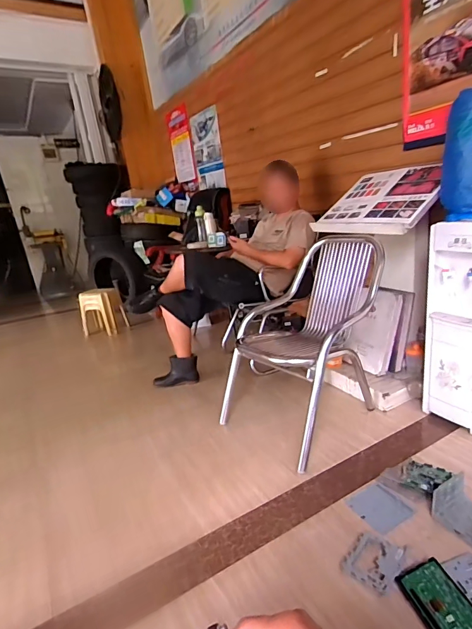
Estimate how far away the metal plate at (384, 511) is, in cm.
121.7
